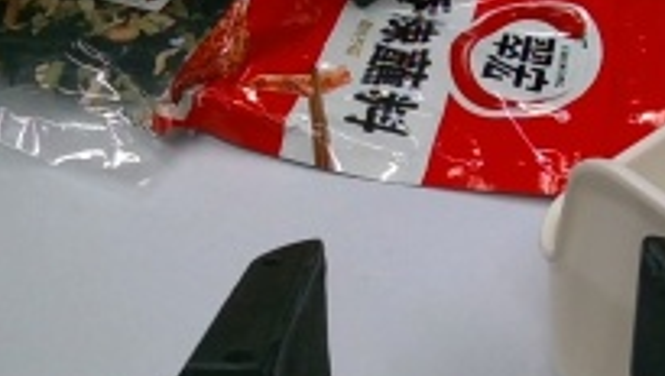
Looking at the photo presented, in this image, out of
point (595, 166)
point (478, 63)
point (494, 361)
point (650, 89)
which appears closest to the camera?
point (595, 166)

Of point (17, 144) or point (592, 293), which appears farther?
point (17, 144)

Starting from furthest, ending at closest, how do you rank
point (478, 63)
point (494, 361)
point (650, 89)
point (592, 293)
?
point (478, 63), point (650, 89), point (494, 361), point (592, 293)

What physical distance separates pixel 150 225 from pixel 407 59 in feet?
0.416

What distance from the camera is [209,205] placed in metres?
0.269

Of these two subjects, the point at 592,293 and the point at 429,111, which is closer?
the point at 592,293

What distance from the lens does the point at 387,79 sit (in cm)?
29.9

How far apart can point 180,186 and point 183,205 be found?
1.1 cm

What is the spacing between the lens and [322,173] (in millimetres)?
273

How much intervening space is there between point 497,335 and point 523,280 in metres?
0.023

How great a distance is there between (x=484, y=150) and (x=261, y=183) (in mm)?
85

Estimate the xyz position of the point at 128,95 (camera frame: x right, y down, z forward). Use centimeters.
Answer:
(-8.3, -3.8, 30.9)

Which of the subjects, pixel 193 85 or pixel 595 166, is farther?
pixel 193 85

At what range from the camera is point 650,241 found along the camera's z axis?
0.090 metres

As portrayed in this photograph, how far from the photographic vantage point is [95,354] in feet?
0.743

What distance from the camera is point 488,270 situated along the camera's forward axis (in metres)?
0.226

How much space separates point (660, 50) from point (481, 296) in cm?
15.1

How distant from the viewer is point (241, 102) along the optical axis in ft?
0.940

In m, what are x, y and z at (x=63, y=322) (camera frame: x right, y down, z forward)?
(-0.086, 0.044, 0.238)

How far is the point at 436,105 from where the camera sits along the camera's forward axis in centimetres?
28.6

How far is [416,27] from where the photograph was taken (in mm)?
324

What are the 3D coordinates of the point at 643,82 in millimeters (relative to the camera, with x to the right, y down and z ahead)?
(127, -43, 278)

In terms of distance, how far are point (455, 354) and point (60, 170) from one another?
0.179 meters
